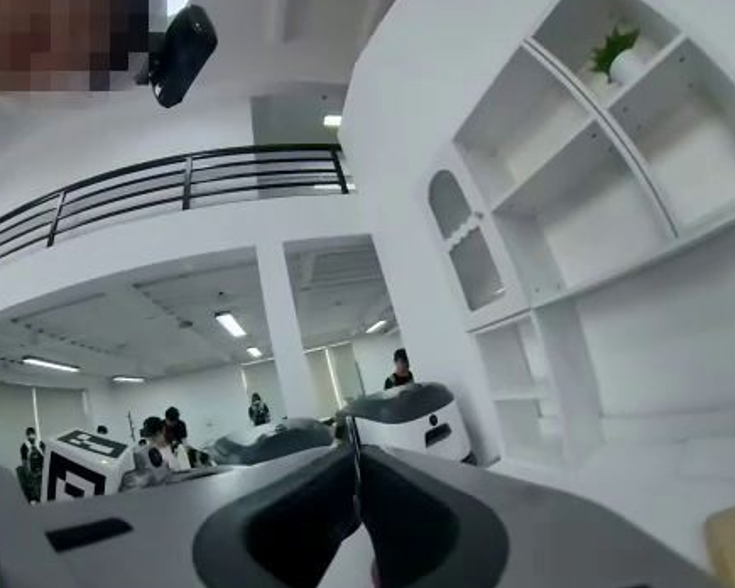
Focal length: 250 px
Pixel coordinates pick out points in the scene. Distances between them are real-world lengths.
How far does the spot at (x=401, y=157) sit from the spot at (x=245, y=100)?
About 10.2 ft, straight-line.
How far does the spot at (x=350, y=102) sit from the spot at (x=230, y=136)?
About 5.3 ft, straight-line.
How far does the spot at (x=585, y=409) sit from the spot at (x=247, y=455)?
About 3.9 ft, straight-line.
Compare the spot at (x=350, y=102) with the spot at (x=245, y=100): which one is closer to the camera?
The spot at (x=350, y=102), it seems.
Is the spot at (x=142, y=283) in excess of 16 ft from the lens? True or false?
false
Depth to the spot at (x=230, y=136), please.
Somewhere near 9.1 ft.
